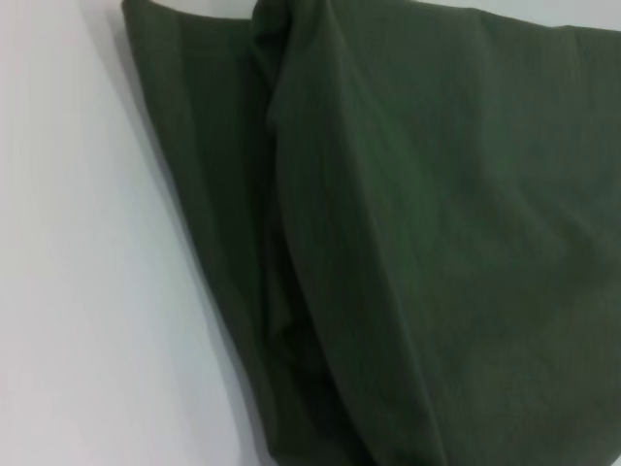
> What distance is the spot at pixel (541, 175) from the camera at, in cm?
about 30.0 cm
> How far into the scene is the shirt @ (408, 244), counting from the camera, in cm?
about 23.4 cm
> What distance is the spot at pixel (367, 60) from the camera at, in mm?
about 251 mm
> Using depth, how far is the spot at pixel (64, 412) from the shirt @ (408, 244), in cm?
about 13.6 cm
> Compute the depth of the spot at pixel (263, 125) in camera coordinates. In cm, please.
about 22.8 cm
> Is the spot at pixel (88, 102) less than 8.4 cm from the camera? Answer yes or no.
no
